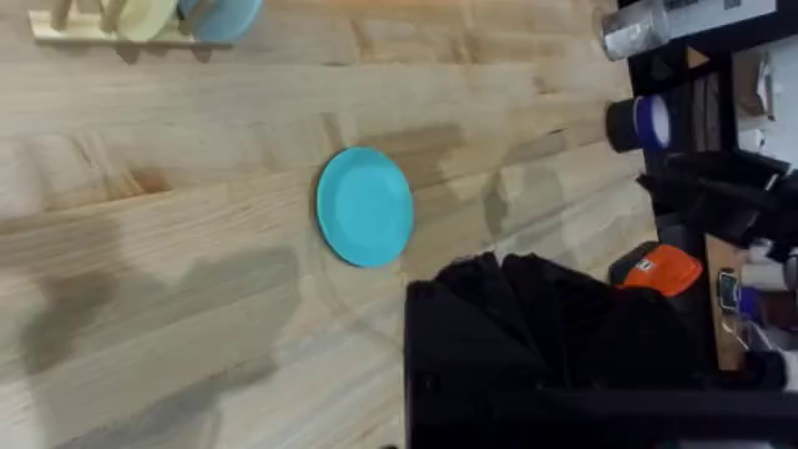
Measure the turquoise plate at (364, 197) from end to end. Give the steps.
True size ≈ 11.4 cm
Endpoints: (365, 147), (365, 266)
Size in pixels = 266 - 147 = 119 px
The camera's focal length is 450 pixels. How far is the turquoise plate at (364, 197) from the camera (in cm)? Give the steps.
Distance = focal length * true size / size in pixels = 450 * 11.4 / 119 = 43.1 cm
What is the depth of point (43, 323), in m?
0.270
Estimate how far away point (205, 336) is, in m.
0.331
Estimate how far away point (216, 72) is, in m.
0.353
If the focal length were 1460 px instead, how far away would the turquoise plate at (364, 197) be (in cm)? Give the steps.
Distance = focal length * true size / size in pixels = 1460 * 11.4 / 119 = 139.9 cm
